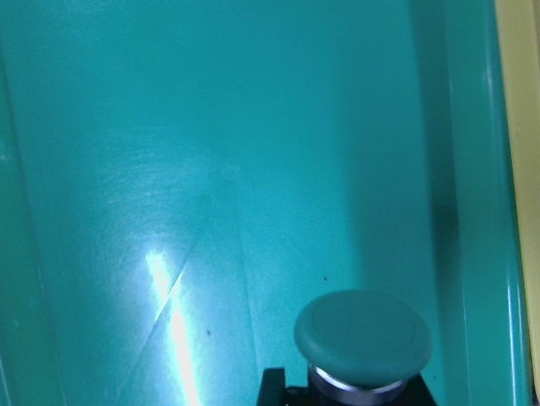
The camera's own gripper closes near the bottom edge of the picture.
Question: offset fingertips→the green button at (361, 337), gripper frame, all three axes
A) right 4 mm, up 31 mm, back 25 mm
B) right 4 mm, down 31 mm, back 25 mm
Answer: A

